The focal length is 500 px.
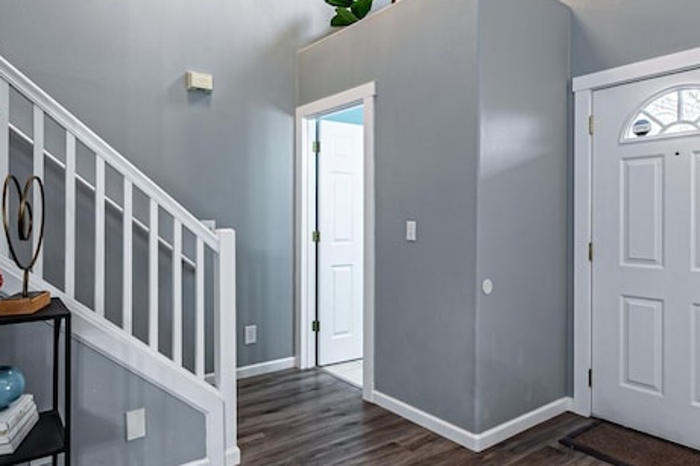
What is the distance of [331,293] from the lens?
156 inches

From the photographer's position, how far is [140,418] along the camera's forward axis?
2125mm

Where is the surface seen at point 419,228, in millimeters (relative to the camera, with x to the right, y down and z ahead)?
(409, -27, 2926)

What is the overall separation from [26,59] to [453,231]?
256 cm

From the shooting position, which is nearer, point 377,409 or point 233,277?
point 233,277

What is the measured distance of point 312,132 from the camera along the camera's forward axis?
384 cm

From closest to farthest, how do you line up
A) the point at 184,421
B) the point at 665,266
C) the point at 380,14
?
the point at 184,421, the point at 665,266, the point at 380,14

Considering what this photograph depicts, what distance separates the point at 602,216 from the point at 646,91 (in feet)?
2.34

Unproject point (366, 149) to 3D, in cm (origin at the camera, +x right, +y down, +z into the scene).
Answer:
(11, -55, 326)

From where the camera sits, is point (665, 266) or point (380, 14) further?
point (380, 14)

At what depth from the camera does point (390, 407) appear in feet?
10.1

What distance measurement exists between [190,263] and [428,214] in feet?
5.21

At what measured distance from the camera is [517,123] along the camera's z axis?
2.77 meters

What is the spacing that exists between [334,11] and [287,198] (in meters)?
1.58

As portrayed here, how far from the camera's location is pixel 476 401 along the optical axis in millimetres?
2596

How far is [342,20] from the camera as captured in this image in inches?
147

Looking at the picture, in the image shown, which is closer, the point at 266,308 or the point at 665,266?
the point at 665,266

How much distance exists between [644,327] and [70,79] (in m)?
3.57

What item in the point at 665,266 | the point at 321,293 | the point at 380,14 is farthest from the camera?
the point at 321,293

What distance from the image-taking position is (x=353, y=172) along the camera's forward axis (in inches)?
162

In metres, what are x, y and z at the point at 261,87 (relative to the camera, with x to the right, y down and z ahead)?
(-0.65, -1.08, 3.69)

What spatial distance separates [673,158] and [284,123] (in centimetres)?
254

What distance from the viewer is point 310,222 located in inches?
151
